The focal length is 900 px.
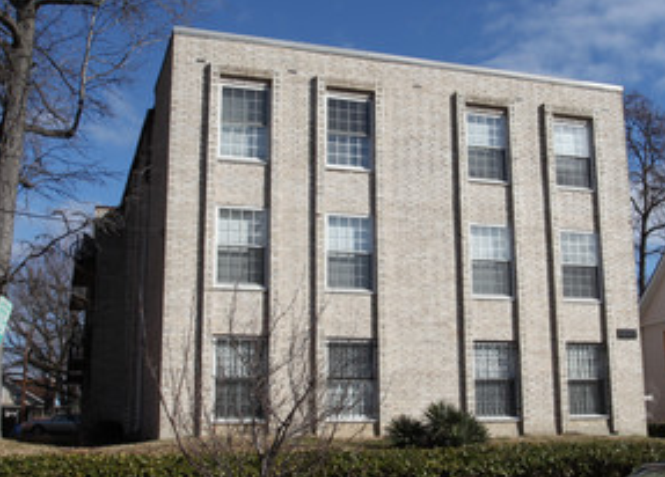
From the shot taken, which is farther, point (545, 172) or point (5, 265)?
point (545, 172)

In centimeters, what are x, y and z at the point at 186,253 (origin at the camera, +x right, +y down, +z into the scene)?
(-330, 36, 2059)

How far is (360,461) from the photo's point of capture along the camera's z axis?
12.2m

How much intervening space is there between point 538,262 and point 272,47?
8.68 meters

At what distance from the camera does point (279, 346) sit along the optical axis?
61.6 ft

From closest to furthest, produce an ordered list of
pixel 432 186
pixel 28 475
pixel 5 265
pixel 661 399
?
pixel 28 475 < pixel 5 265 < pixel 432 186 < pixel 661 399

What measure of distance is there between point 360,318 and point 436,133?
17.6 feet

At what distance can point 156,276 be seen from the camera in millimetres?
21929

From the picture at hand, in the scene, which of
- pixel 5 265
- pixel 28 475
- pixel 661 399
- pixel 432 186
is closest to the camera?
pixel 28 475

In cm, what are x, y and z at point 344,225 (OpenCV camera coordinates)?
(30, -30, 2197)

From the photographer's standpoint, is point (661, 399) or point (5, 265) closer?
point (5, 265)

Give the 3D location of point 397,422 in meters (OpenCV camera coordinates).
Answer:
(1.35, 3.80, 18.24)

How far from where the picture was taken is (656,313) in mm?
36809

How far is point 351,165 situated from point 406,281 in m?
3.22

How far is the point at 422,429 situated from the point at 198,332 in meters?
5.44

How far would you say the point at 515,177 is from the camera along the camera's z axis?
23.3 m

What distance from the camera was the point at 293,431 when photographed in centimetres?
1089

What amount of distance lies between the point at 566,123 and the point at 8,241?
14.6 meters

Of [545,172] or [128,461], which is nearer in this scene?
[128,461]

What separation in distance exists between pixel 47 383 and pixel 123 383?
2745 cm

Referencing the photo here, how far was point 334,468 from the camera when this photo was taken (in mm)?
11957

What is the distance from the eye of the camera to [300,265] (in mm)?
21356

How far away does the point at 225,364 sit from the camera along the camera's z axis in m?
19.8
